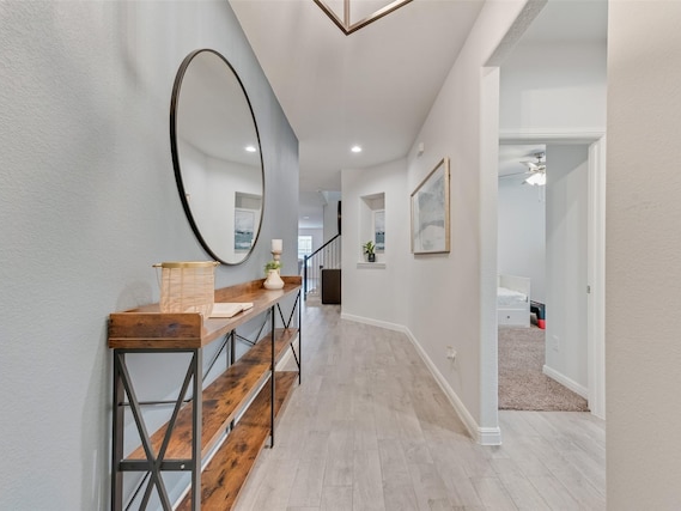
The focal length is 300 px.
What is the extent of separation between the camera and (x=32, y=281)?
2.33 ft

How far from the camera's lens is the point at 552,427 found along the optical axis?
192cm

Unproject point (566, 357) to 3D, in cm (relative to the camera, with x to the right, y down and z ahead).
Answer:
(192, 86, 245)

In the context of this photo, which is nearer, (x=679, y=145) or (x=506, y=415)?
(x=679, y=145)

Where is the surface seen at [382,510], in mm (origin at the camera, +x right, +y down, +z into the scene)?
(188, 1111, 1311)

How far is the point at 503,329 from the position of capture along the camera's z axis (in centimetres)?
443

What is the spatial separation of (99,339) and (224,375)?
932mm

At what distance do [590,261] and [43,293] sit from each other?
293 centimetres

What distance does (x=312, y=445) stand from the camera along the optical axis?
178 centimetres

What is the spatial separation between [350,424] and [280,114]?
8.89 feet

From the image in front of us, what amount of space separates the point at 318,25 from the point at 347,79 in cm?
59

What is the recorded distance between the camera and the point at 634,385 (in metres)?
0.72

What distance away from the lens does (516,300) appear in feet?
15.2

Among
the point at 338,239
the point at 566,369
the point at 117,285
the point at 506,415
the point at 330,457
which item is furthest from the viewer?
the point at 338,239

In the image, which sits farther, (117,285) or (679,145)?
(117,285)

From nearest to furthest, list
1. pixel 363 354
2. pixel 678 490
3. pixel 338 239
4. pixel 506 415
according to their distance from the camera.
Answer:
pixel 678 490, pixel 506 415, pixel 363 354, pixel 338 239

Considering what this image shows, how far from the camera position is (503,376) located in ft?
8.90

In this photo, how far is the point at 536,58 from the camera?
2139mm

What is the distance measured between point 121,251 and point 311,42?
1851 millimetres

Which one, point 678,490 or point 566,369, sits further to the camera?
point 566,369

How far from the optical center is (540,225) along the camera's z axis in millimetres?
5588

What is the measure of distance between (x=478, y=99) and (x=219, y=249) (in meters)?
1.76

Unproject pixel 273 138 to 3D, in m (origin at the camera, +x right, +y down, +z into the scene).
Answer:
(-0.58, -1.03, 2.71)
